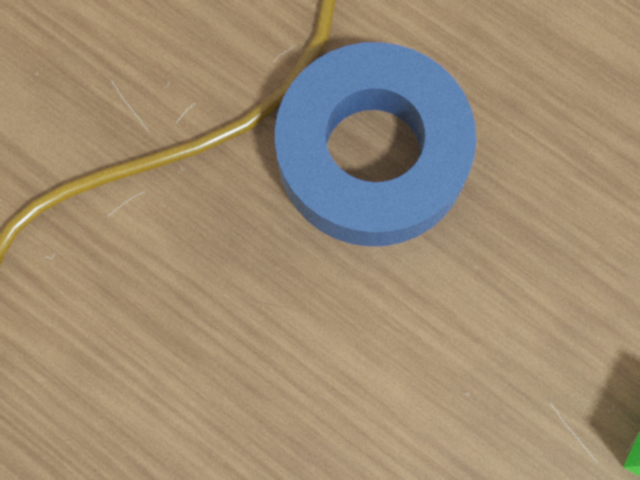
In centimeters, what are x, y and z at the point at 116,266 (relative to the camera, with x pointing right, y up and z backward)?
(-6.7, -0.9, -32.8)

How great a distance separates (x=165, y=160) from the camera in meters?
0.332

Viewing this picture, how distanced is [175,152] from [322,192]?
0.179 ft

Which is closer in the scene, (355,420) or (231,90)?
(355,420)

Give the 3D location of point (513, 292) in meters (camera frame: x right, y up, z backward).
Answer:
(0.063, -0.017, -0.325)

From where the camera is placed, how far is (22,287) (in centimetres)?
32.6

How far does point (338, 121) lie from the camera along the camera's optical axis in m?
0.337

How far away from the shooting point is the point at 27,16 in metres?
0.350

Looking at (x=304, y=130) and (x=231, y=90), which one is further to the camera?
(x=231, y=90)

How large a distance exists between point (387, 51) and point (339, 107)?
0.024 meters

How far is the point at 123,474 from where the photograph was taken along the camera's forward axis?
31.1 cm

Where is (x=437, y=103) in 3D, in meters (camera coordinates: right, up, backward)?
(0.038, 0.044, -0.321)

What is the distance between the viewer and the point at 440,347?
1.051ft

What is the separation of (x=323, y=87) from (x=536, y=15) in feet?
0.278

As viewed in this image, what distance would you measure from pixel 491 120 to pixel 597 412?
10.3 centimetres

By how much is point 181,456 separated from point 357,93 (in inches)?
5.08

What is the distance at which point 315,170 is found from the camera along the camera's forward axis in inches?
12.42

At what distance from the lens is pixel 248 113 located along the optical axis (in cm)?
33.6

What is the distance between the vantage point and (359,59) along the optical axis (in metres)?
0.325

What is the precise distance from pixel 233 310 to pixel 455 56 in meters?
0.117
